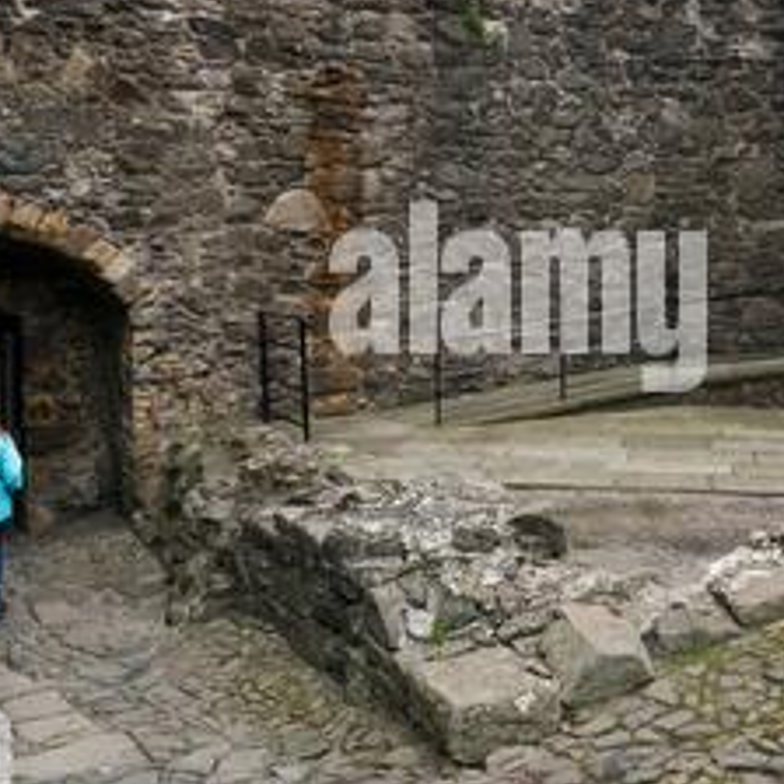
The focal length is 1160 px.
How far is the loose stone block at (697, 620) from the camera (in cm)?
483.6
